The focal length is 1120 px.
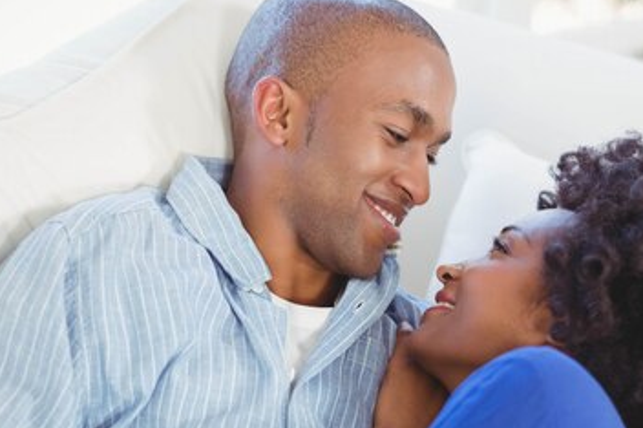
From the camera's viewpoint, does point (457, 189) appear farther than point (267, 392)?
Yes

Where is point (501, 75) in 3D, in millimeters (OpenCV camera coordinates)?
(252, -193, 1575)

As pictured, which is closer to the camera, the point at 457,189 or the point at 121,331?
the point at 121,331

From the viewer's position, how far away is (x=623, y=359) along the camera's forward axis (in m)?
1.07

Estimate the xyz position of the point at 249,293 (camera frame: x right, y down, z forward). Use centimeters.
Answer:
(-8, 9, 121)

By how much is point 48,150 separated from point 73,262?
0.54 feet

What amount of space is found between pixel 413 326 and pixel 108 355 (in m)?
0.41

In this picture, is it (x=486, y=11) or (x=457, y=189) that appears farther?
(x=486, y=11)

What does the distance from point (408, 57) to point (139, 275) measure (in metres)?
0.39

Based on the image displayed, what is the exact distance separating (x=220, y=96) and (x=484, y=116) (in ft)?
1.33

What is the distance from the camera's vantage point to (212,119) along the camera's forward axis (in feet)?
4.45

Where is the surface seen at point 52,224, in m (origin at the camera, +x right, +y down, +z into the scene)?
(-0.26, 0.01, 1.11)

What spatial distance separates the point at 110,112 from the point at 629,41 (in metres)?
1.46

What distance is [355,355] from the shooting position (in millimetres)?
1246

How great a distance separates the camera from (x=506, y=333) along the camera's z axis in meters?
1.12

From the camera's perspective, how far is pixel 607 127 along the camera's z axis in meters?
1.50

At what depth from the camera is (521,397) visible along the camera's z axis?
842 millimetres

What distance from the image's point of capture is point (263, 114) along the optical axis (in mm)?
1295

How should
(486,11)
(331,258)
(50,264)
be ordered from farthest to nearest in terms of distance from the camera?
(486,11) → (331,258) → (50,264)

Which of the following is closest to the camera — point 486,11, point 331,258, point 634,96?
point 331,258

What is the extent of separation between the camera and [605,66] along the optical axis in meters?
1.57

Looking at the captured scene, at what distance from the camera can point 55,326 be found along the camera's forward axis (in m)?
1.04

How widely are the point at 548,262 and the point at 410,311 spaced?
27cm
